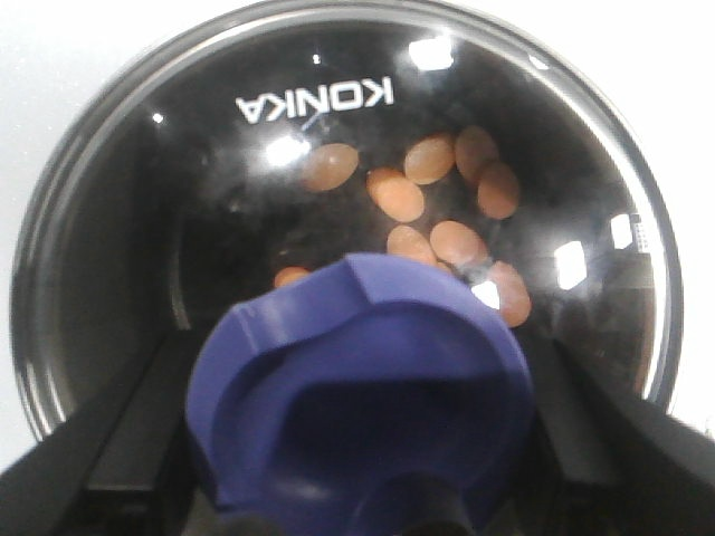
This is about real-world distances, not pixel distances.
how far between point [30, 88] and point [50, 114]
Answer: 12mm
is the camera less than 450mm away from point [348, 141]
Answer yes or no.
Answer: yes
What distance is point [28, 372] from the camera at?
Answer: 143mm
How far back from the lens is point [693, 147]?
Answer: 224mm
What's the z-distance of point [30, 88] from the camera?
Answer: 220mm
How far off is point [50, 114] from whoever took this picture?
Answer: 221mm
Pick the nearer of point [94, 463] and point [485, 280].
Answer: point [94, 463]
